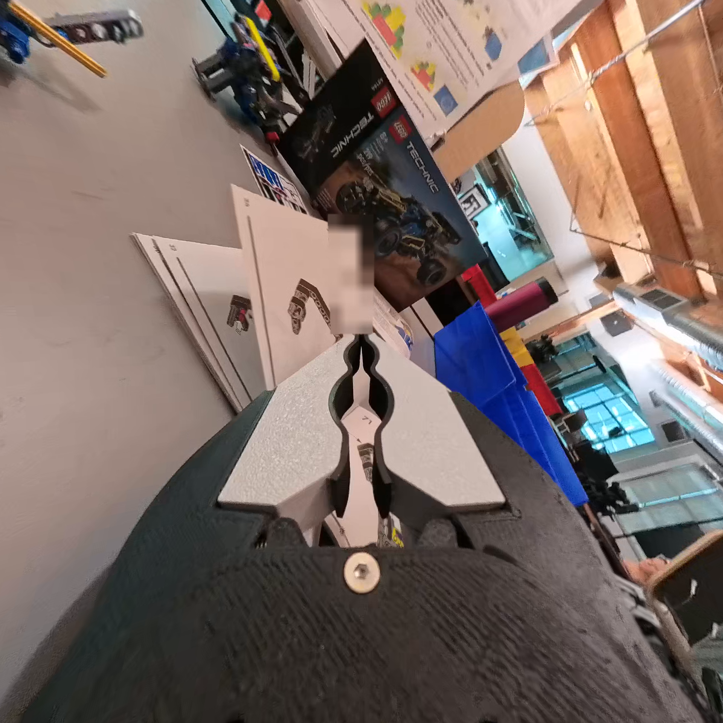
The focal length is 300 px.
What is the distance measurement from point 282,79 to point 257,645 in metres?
0.428

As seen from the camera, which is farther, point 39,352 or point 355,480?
point 355,480

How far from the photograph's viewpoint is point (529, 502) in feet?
0.212

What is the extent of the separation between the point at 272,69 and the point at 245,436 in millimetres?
357

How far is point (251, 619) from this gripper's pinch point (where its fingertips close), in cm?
12.1

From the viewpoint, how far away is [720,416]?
479.1 centimetres

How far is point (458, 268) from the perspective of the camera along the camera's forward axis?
0.395m

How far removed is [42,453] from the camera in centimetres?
8.7

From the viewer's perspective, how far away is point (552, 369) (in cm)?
481.3

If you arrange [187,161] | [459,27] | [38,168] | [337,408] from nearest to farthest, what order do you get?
1. [337,408]
2. [38,168]
3. [187,161]
4. [459,27]

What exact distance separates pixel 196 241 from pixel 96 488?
0.464ft

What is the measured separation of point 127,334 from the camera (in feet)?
0.403

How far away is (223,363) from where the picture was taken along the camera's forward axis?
6.01 inches

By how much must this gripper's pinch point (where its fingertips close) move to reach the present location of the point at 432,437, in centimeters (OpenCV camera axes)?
(1.9, 3.4, -7.3)

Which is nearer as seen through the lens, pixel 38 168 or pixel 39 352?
pixel 39 352

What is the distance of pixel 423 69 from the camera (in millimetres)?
405

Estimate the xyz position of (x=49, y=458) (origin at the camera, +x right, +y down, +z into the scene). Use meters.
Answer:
(-0.091, 0.028, 0.088)

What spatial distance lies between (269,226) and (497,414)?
0.554m

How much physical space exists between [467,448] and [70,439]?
4.64 inches

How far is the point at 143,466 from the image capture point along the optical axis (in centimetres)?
10.6

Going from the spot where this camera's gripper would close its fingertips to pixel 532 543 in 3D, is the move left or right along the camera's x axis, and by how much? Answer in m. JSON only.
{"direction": "right", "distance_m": 0.032}

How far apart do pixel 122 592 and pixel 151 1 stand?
0.464m

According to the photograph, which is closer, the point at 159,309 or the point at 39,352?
the point at 39,352

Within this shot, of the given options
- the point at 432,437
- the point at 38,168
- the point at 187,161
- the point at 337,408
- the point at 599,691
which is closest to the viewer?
the point at 599,691

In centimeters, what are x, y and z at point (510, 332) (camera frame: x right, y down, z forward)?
(91.4, -17.9, 186.1)

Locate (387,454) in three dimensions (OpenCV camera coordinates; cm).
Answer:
(0.6, 2.3, 7.5)

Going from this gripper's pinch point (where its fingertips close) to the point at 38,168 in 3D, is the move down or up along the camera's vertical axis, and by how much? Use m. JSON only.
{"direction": "up", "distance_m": 0.065}
